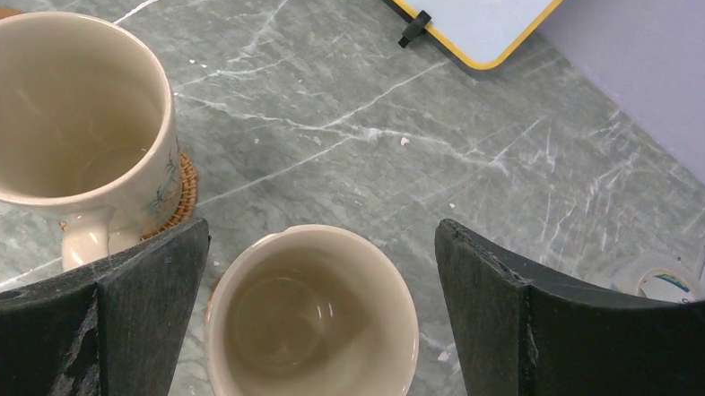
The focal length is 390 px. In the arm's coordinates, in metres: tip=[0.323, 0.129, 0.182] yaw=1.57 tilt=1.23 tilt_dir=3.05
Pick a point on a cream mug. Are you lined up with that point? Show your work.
Cream mug: pixel (311, 328)
Where the gripper would land if lowered vertically: (303, 245)
Gap right in the picture ≈ 0.030 m
Gap up in the picture ≈ -0.038 m
Picture right, in the arm's axes = (cos(yaw), sin(yaw)) = (cos(1.57), sin(1.57)) = (0.001, 1.000)
Picture up, in the arm's axes = (-sin(yaw), cos(yaw)) = (-1.000, 0.001)
Move = gap right × picture right + gap up × picture up = 0.030 × (0.001, 1.000) + (-0.038) × (-1.000, 0.001) = (0.038, 0.030) m
Target = tip + move = (0.323, 0.129) + (0.038, 0.030) = (0.361, 0.159) m
Length of the move = √(0.038² + 0.030²) = 0.048 m
Lined up (within 0.02 m)? 0.048 ≥ 0.02, so no
